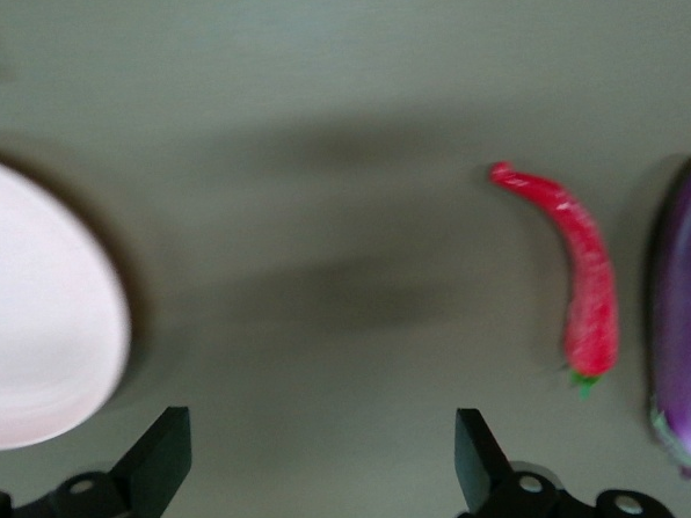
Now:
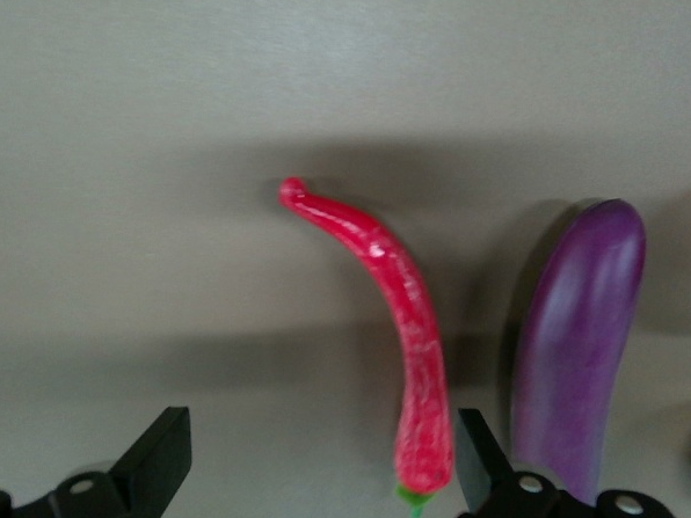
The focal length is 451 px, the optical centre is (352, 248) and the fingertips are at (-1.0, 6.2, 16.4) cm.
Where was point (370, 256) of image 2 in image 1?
[558, 210]
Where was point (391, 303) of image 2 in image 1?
[573, 240]
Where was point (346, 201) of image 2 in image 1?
[538, 174]
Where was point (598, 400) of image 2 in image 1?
out of view
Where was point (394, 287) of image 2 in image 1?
[576, 229]
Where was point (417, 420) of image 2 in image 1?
[593, 319]
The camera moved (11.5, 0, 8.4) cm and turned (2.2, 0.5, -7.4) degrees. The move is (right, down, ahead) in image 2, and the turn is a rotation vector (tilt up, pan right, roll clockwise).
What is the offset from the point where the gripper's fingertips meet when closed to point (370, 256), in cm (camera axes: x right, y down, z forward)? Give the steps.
Match in image 1: (558, 210)
Lens distortion: small
Corrected for the turn = (558, 210) rotated by (-2.2, -0.5, 7.4) degrees = (555, 254)
Shift in x = 555 - 370 = 185 px
Pixels from centre = 555 - 352 = 203 px
Depth = (focal length * move right - pixels from centre * move ahead) / shift = (451 * 11.5 - 203 * 8.4) / 185 = (5186.5 - 1705.2) / 185 = 3481.3 / 185 = 18.8 cm
Right of the camera = (x - centre x) * depth / focal length = (370 - 352) * 18.8 / 451 = 0.8 cm
Down from the camera = (y - centre y) * depth / focal length = (256 - 248) * 18.8 / 451 = 0.3 cm
Offset = (right, down, depth) - fingertips = (0.8, 0.3, 18.8) - (-1.0, 6.2, 16.4) = (1.8, -5.9, 2.4) cm
Would the fingertips close on that exact spot? no
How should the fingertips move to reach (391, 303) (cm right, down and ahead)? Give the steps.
Match in image 1: (573, 240)
Lens distortion: small
Corrected for the turn = (573, 240) rotated by (-2.2, -0.5, 7.4) degrees = (567, 285)
Shift in x = 567 - 391 = 176 px
Pixels from centre = 567 - 352 = 215 px
Depth = (focal length * move right - pixels from centre * move ahead) / shift = (451 * 11.5 - 215 * 8.4) / 176 = (5186.5 - 1806) / 176 = 3380.5 / 176 = 19.2 cm
Right of the camera = (x - centre x) * depth / focal length = (391 - 352) * 19.2 / 451 = 1.7 cm
Down from the camera = (y - centre y) * depth / focal length = (303 - 248) * 19.2 / 451 = 2.3 cm
Offset = (right, down, depth) - fingertips = (1.7, 2.3, 19.2) - (-1.0, 6.2, 16.4) = (2.7, -3.9, 2.8) cm
Would the fingertips close on that exact spot? no
